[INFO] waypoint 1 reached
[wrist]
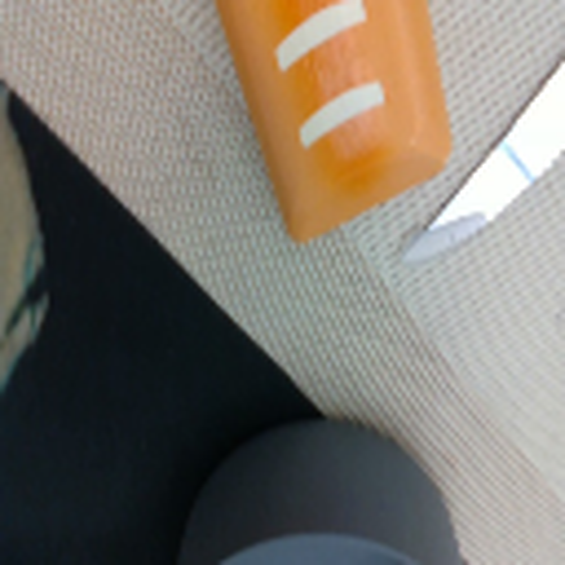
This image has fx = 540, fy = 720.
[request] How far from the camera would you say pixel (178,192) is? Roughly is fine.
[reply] Maybe 16 cm.
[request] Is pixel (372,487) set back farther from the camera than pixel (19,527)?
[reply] Nope.
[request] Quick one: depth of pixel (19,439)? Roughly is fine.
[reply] The camera is 18 cm from pixel (19,439).
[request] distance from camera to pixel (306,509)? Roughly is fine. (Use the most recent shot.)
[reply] 16 cm or so.
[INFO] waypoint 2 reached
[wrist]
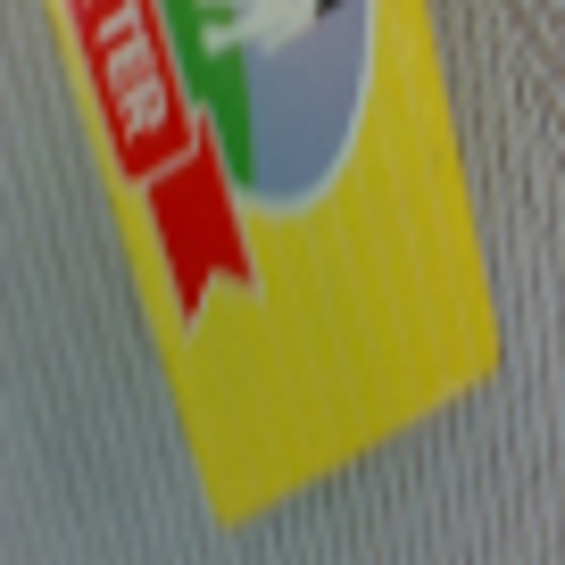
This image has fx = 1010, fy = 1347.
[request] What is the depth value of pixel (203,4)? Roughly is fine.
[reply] Approximately 10 cm.
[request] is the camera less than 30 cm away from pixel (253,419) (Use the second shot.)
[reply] Yep.
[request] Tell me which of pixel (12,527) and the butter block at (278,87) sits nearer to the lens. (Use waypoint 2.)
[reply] The butter block at (278,87) is nearer.
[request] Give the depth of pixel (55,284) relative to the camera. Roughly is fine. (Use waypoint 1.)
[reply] Somewhere near 17 cm.
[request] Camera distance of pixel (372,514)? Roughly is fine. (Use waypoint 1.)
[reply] The camera is 16 cm from pixel (372,514).
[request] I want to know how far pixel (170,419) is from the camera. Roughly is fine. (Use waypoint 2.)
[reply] The camera is 13 cm from pixel (170,419).
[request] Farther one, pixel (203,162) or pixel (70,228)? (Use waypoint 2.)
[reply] Pixel (70,228).
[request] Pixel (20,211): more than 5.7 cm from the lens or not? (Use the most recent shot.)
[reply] Yep.
